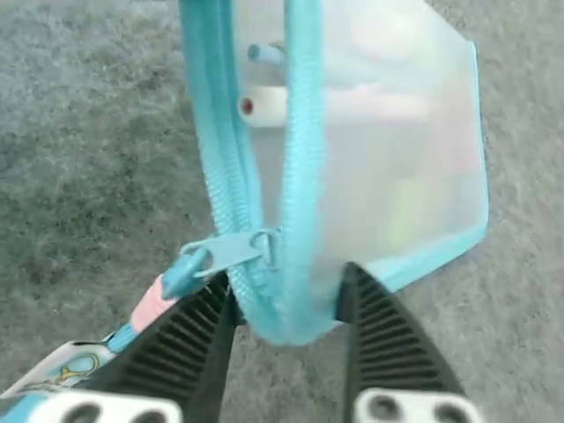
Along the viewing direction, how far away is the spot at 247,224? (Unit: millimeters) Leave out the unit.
115
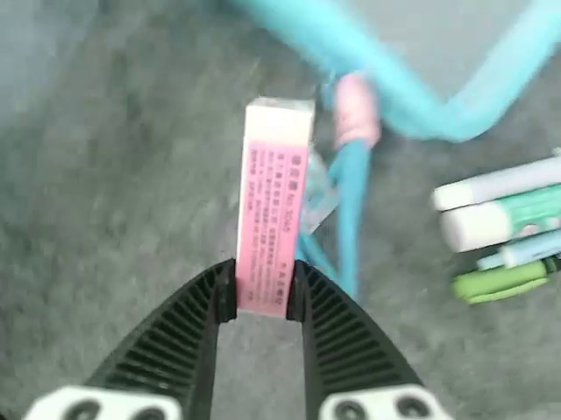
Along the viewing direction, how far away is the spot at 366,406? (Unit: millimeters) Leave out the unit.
76
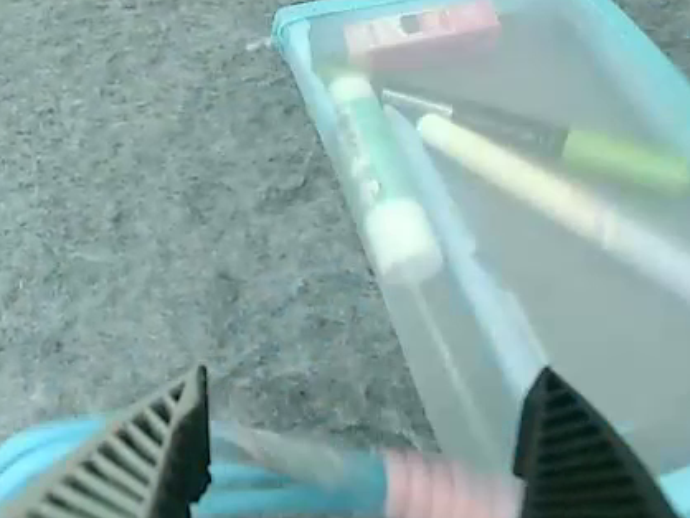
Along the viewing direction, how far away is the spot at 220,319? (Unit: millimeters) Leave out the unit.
219
